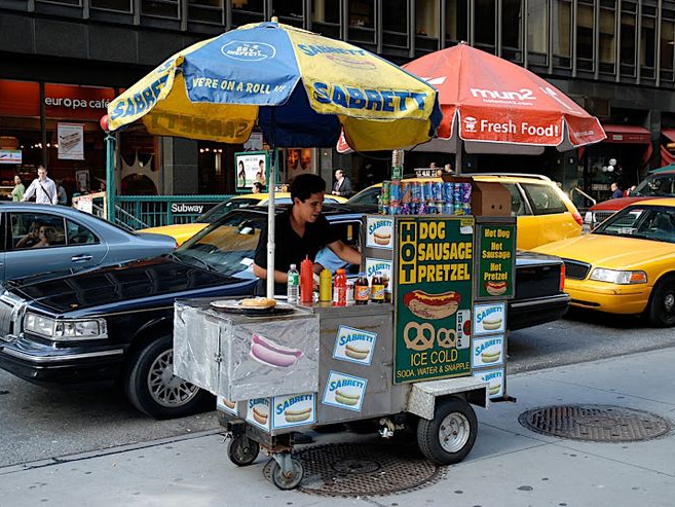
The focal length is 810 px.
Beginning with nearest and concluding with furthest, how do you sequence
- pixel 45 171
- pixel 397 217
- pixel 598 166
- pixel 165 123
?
pixel 397 217
pixel 165 123
pixel 45 171
pixel 598 166

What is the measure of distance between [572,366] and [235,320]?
4.86 meters

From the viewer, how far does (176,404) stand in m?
6.22

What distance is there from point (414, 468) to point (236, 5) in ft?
66.2

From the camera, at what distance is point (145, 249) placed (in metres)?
9.37

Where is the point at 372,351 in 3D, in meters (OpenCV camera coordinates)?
(0.21, 0.60, 4.95)

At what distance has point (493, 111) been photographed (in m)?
6.34

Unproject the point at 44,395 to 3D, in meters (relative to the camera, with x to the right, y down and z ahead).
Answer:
(-2.48, 1.20, 6.86)

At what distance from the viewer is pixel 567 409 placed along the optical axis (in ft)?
21.7

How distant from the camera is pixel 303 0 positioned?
24241mm

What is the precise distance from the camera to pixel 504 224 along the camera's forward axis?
18.1 ft

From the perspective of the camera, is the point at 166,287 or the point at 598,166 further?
the point at 598,166

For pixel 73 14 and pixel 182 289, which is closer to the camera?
pixel 182 289

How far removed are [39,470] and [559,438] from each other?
355 cm

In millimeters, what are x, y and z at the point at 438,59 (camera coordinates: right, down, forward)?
(877, -1691, 7042)

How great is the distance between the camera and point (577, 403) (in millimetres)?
6801

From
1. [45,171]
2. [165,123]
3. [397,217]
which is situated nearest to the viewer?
[397,217]

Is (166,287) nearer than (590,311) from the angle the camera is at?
Yes

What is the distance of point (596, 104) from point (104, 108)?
18.7 meters

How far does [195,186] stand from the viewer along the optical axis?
75.1 ft

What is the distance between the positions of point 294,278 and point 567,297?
4574 millimetres

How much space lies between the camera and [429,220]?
5118 millimetres

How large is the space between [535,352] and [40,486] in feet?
18.9
